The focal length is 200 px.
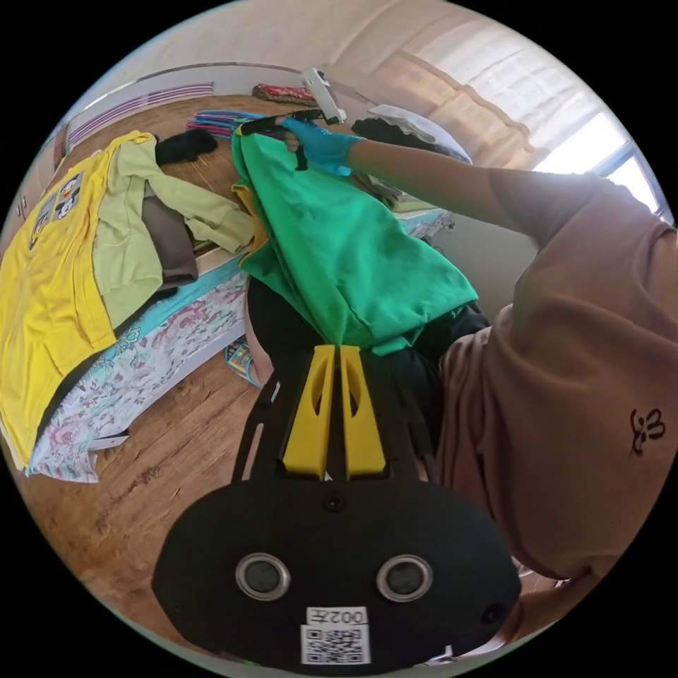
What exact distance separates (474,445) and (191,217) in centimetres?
52.7

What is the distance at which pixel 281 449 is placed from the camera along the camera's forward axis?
0.210 ft

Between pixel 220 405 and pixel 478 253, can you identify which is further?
pixel 478 253

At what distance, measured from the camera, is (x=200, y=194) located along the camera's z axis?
0.234 meters

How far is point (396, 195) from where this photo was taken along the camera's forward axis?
55.1 centimetres

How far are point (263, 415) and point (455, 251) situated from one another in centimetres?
199.3

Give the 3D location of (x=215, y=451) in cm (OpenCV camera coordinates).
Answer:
(-47.2, 39.9, 59.0)

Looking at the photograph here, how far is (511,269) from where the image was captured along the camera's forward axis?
1234 mm

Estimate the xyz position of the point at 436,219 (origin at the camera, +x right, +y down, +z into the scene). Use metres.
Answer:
(0.614, -0.814, 1.072)

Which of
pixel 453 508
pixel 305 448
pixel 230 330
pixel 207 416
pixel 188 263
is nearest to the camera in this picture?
pixel 453 508

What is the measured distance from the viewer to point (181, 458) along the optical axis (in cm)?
51.8

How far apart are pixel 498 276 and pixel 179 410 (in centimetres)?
227.8

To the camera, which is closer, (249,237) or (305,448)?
(305,448)

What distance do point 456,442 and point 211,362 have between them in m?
0.832

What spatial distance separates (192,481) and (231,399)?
37.0 cm

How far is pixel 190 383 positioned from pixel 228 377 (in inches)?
6.34

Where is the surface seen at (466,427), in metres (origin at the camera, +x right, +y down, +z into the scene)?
(0.157, 0.105, 0.210)

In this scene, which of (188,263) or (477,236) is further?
(477,236)

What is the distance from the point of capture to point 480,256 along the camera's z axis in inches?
54.48

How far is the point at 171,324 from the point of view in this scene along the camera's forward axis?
0.256 m

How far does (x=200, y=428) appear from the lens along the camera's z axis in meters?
0.597

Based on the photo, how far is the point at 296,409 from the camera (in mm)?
80

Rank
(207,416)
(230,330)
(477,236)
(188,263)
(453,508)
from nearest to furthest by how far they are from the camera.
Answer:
1. (453,508)
2. (188,263)
3. (230,330)
4. (207,416)
5. (477,236)
